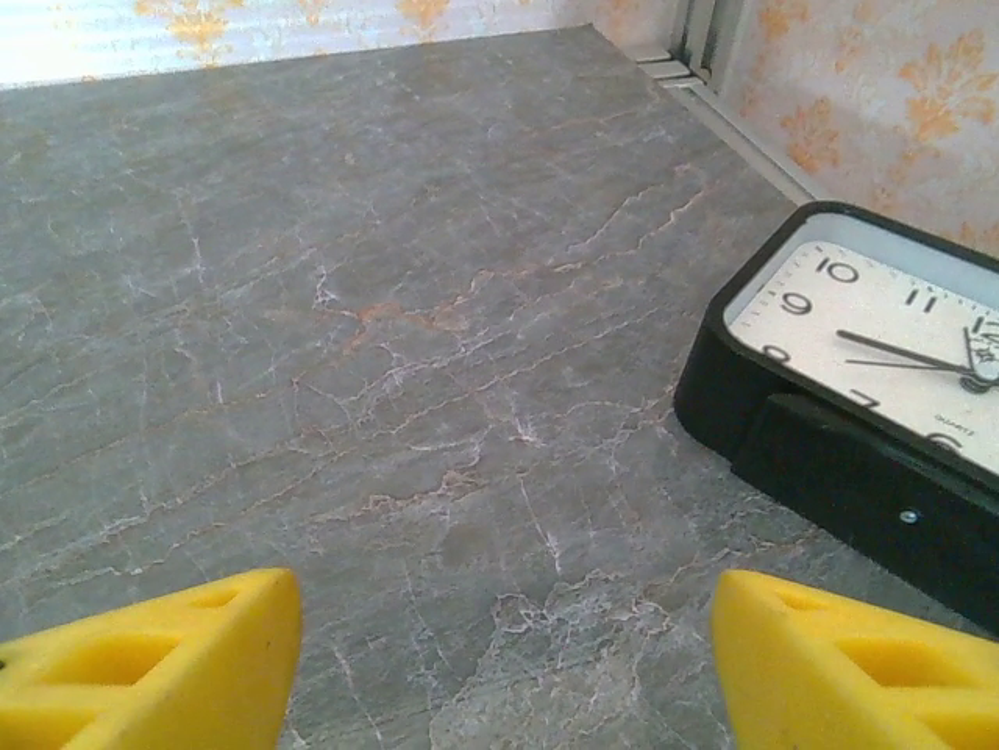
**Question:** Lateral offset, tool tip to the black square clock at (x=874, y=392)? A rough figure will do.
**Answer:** 11 cm right

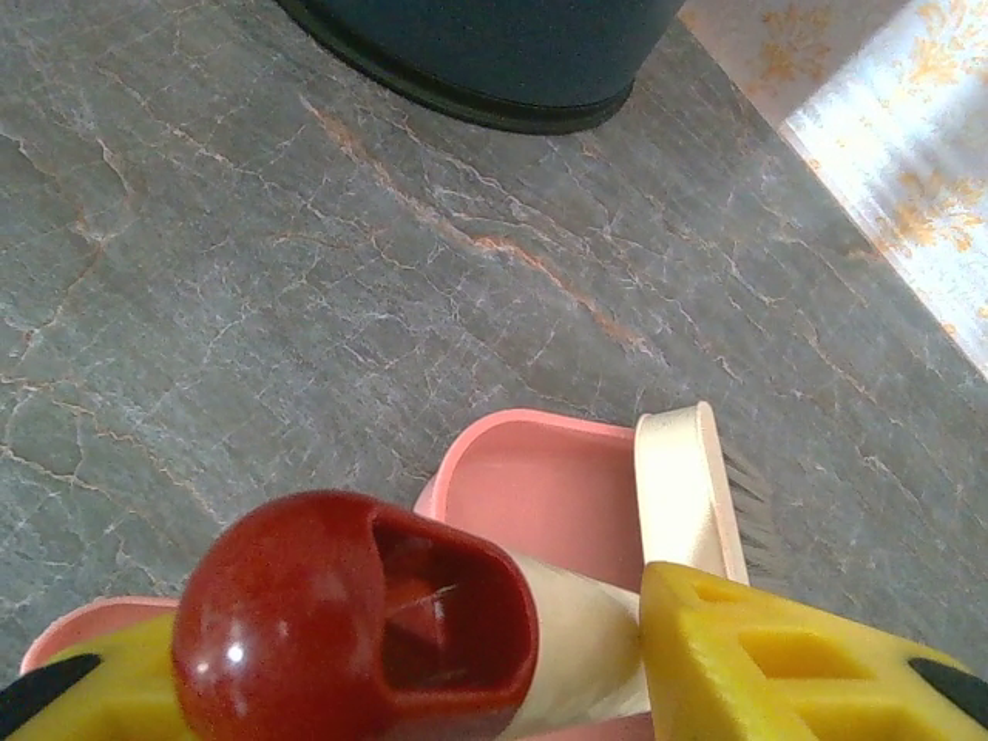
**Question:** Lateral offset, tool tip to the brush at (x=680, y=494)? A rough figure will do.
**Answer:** 5 cm right

